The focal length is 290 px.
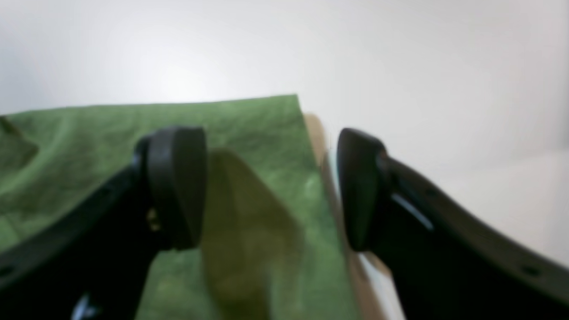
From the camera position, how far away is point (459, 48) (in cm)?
11.9

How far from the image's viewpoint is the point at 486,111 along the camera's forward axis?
0.112 m

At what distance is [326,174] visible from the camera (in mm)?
106

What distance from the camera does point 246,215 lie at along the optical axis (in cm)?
10.3

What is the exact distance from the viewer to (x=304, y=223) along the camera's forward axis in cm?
10.0

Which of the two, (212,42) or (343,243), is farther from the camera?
(212,42)

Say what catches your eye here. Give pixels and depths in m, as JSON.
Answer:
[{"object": "t-shirt", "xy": [90, 139], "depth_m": 0.119}, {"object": "bare table", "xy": [409, 59], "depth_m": 0.121}]

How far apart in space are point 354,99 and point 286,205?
52 mm

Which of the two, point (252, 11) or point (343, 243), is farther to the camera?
point (252, 11)

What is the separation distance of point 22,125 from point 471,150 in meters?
0.191

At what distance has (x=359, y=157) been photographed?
3.56 inches

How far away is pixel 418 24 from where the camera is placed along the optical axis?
124 millimetres

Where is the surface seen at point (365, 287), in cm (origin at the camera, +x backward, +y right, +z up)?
(-9.8, 2.7, -4.3)

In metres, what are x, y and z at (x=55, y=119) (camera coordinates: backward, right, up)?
(-0.127, -0.103, 0.018)

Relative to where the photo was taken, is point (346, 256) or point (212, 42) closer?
point (346, 256)

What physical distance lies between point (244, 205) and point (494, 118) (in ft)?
0.320

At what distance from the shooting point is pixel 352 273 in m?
0.096

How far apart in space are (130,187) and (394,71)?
0.105 m
